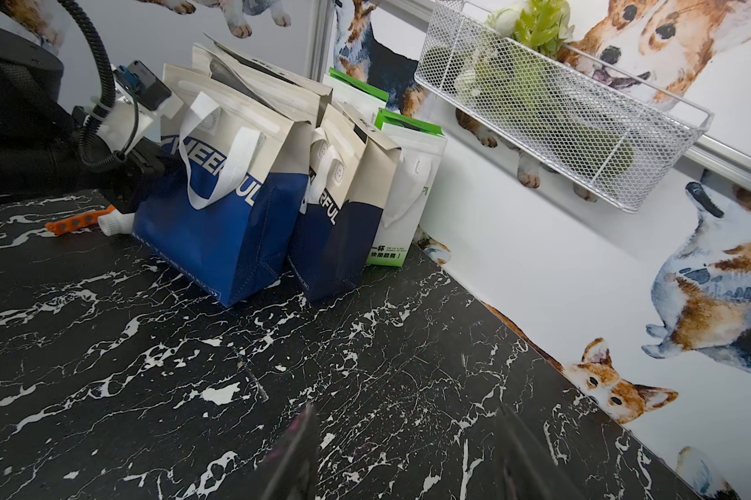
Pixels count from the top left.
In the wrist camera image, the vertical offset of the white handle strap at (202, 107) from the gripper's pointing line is 6.9 centimetres up.
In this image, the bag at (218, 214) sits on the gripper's left.
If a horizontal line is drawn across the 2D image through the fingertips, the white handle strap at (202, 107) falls above it.
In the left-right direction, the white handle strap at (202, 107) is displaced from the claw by 24.8 centimetres left.
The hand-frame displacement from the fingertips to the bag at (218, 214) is 24.7 centimetres left, 4.8 centimetres down and 30.0 centimetres forward.
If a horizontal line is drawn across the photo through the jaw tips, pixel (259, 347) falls above it.
